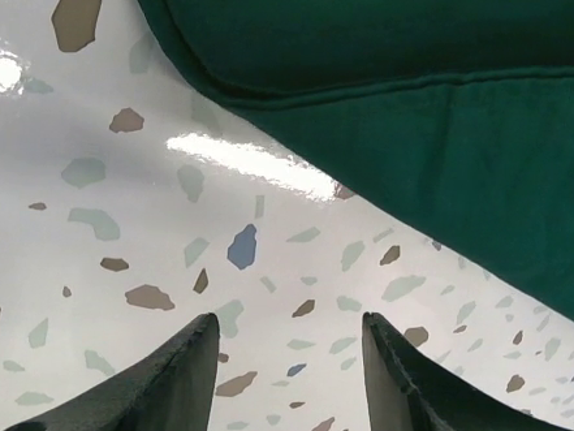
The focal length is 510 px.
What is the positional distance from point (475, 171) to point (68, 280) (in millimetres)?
169

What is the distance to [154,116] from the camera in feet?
0.576

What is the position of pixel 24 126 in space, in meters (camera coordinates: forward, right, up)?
(0.166, -0.083, 0.028)

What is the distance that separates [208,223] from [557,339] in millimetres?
258

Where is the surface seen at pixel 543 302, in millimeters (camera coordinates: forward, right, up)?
(278, 146, -50)

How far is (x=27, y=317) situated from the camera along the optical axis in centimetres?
19.9

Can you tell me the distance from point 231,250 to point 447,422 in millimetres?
150

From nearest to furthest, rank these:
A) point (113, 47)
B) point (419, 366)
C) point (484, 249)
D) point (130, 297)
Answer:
point (419, 366) < point (113, 47) < point (130, 297) < point (484, 249)

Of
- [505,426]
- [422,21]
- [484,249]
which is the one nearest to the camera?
[505,426]

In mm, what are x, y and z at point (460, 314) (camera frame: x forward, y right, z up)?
(280, 98, -56)

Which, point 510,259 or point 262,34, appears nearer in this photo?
point 262,34

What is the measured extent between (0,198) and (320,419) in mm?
204

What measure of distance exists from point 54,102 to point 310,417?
0.211m

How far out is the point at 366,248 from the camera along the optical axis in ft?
0.765

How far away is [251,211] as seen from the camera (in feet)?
0.675

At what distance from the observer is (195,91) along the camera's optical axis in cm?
17.6

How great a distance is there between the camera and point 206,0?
161mm

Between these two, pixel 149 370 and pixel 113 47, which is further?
pixel 113 47

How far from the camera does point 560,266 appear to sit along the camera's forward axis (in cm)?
25.7

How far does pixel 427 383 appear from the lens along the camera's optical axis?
8.9 cm

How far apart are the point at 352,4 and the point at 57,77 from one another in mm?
98

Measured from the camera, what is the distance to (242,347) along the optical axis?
24.1 centimetres
